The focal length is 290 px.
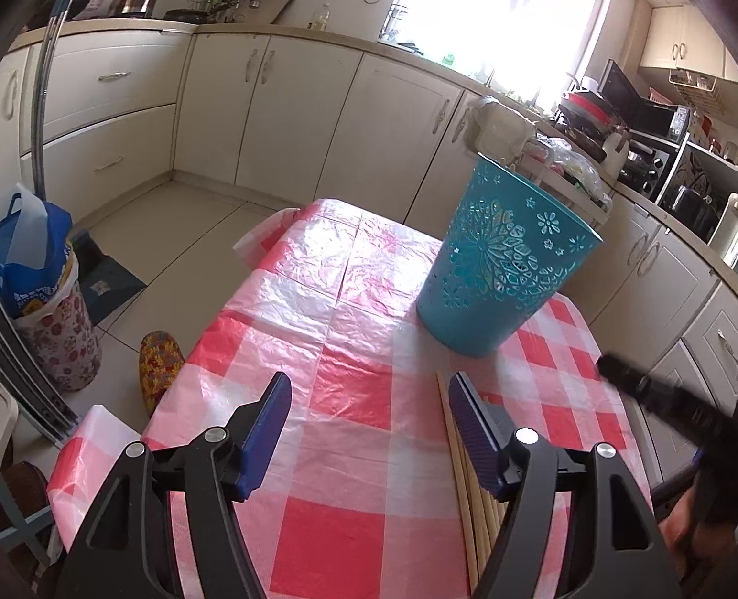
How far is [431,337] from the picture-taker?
26.1 centimetres

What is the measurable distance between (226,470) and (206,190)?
134.6 centimetres

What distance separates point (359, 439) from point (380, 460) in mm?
18

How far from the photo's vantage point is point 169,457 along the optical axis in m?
0.07

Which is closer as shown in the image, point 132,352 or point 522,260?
point 522,260

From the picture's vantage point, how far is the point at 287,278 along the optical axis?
0.813 ft

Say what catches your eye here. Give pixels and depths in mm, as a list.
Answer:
- teal cup (500, 273): 201 mm

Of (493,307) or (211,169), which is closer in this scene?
(493,307)

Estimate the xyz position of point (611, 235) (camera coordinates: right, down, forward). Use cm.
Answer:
(93.0, -24.7, 82.7)

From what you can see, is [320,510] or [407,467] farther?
[407,467]

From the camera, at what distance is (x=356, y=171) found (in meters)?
1.02

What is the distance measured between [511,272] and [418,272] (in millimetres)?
148

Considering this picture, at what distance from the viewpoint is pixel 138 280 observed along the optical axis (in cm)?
64.9

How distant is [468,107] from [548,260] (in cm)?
90.5

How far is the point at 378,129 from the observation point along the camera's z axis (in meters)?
0.90

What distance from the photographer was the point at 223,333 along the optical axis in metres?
0.18

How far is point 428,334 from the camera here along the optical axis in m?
0.26

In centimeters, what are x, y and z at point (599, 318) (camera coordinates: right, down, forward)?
(82.5, 6.7, 81.4)
